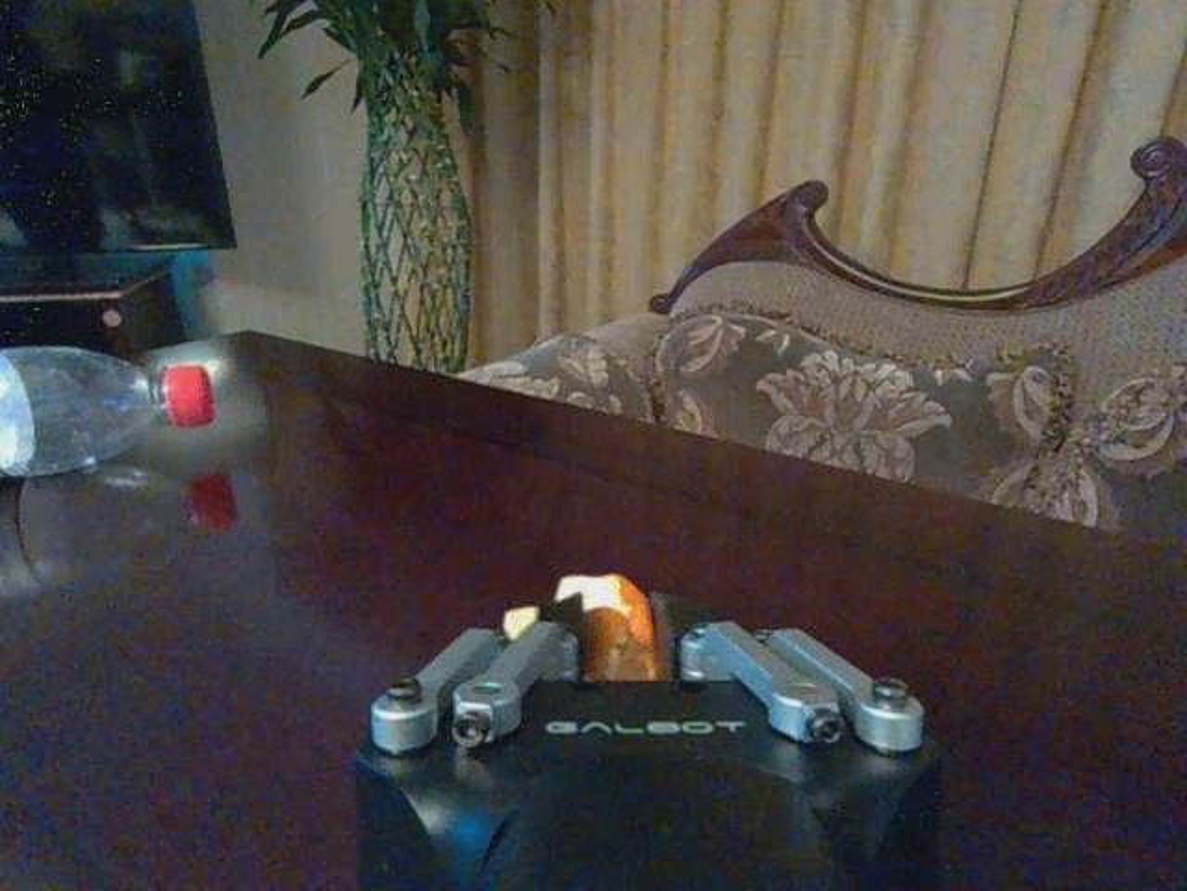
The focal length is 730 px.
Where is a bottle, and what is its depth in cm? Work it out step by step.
Position in the image: (76, 407)
Edges: (106, 355), (106, 457)
Apparent size = 457 - 355 = 102 px
Physical size ≈ 5.1 cm
Depth = focal length × physical size / apparent size = 730 × 5.1 / 102 = 36.5 cm
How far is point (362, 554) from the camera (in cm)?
29.1
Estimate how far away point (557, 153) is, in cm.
229.2
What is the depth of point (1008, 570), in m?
0.270
